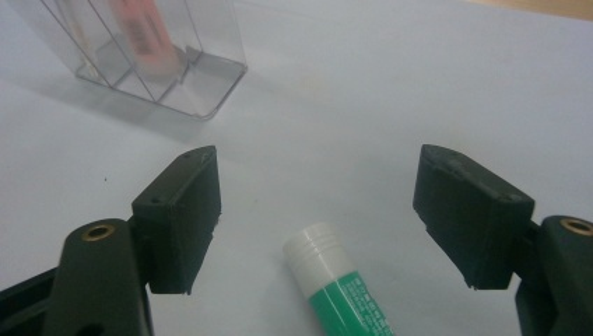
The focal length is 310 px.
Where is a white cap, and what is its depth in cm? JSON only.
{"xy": [318, 254], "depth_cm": 13.2}
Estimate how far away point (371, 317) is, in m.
0.12
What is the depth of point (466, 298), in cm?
14.3
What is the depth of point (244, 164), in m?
0.19
